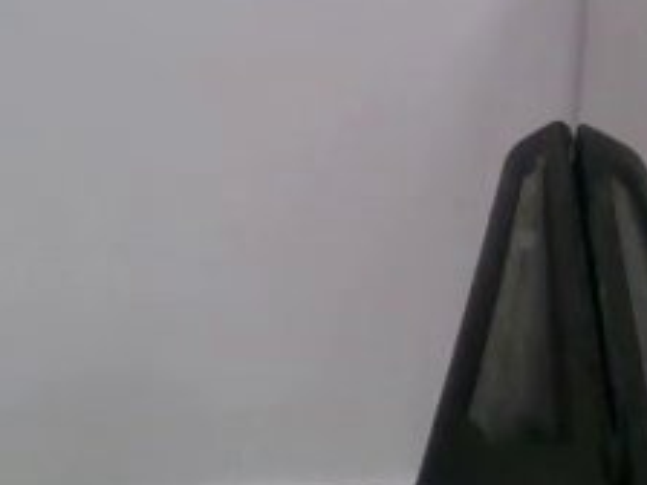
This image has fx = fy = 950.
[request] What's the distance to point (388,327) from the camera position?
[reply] ~34.1in
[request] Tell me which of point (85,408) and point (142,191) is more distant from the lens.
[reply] point (85,408)
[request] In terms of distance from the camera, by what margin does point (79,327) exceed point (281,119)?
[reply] ~6.2in
